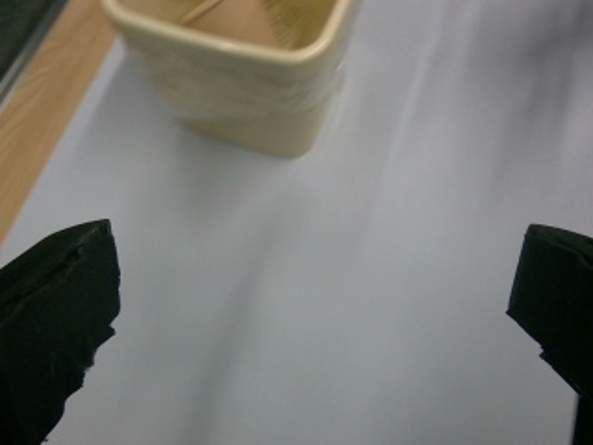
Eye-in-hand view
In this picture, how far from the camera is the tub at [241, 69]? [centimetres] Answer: 25 centimetres.
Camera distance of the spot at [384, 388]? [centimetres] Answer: 32 centimetres.
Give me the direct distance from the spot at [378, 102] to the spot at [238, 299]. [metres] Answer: 0.23 metres.
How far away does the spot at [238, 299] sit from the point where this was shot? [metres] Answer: 0.34 metres.
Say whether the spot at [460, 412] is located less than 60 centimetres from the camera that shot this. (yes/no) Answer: Yes.
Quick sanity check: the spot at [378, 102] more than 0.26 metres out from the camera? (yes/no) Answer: Yes.
